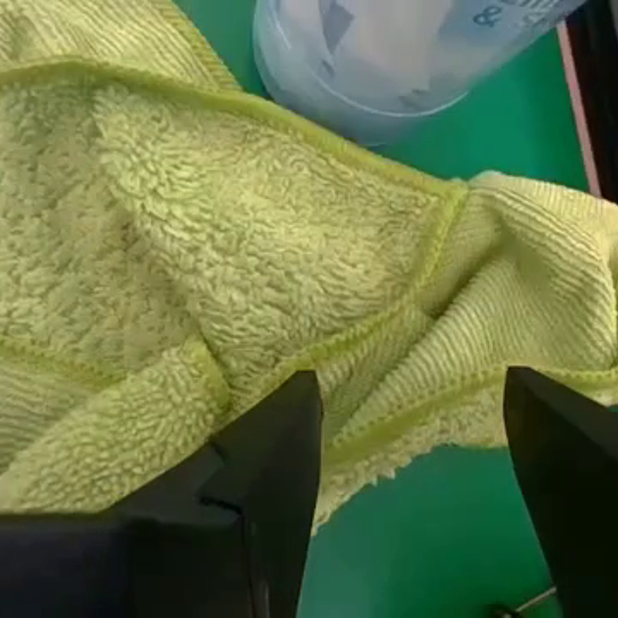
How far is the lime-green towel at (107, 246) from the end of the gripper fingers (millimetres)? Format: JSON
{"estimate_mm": 80}

